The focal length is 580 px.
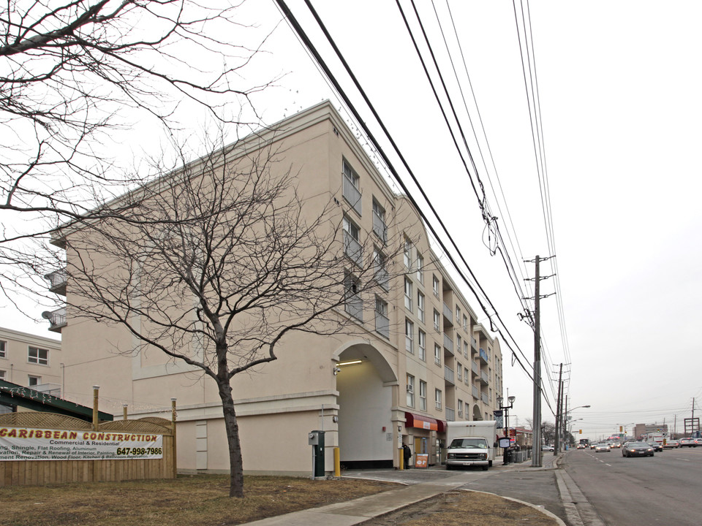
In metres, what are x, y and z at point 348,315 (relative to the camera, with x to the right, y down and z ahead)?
(-0.10, 2.06, 22.39)

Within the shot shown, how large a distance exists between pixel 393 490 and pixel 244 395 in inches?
343

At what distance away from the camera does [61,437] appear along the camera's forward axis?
1489 cm

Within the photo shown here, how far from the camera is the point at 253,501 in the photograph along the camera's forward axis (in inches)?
459

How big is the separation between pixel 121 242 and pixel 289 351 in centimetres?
1490

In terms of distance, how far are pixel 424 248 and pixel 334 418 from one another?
1688 cm

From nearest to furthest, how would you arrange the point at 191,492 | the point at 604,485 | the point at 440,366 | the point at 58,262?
the point at 58,262
the point at 191,492
the point at 604,485
the point at 440,366

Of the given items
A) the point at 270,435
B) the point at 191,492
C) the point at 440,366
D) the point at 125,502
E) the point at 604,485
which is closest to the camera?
the point at 125,502

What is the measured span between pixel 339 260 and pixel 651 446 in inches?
1499

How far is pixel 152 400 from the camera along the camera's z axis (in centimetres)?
2514

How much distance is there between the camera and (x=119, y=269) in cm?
2436

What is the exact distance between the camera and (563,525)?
959 centimetres

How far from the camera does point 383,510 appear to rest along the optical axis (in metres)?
11.5

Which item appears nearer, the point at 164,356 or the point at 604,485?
the point at 604,485

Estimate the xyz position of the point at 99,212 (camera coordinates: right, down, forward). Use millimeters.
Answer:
(-2949, -588, 6739)

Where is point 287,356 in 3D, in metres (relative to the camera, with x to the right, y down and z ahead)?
(-2.41, 3.59, 21.97)

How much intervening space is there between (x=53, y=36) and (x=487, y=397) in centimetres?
6396

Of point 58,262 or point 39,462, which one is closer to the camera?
point 58,262

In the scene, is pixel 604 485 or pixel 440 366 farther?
pixel 440 366

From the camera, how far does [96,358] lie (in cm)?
2816

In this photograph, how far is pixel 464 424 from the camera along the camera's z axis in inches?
1298

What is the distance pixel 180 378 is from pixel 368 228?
10576 mm

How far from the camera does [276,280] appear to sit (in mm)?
12621
